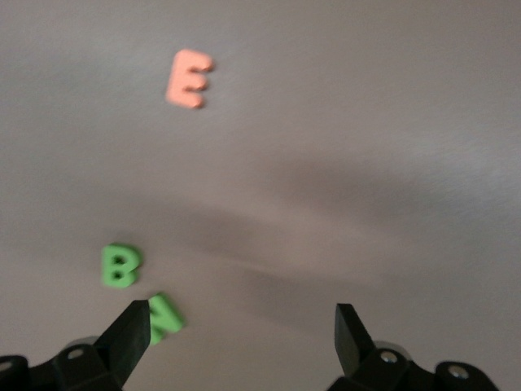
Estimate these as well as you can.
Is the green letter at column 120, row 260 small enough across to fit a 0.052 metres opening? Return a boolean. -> True
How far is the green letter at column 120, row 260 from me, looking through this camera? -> Roughly 0.232 metres.
